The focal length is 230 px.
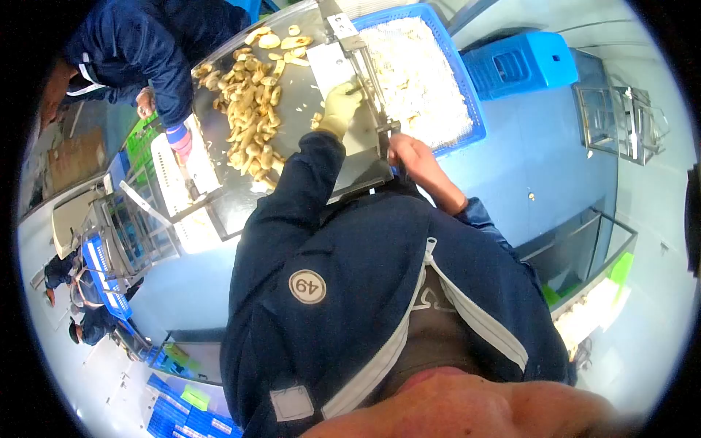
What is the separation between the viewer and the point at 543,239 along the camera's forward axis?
137.2cm

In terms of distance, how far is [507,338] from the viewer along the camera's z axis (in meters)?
0.12

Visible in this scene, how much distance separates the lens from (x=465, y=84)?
2.102 ft

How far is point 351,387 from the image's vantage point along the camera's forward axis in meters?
0.12

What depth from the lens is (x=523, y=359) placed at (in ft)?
0.39

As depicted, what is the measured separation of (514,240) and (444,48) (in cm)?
143.6

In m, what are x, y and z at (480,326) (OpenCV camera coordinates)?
(0.083, 0.075, 0.130)

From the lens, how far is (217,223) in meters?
0.63

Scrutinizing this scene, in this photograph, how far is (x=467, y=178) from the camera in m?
1.36

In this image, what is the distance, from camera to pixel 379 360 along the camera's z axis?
0.12 m

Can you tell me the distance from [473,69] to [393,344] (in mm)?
1334

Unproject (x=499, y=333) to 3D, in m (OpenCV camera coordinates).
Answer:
(0.097, 0.081, 0.123)

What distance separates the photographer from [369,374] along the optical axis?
12.0cm

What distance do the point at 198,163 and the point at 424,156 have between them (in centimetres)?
64.3

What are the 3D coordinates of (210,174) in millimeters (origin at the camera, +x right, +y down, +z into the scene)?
(-465, -140, 560)
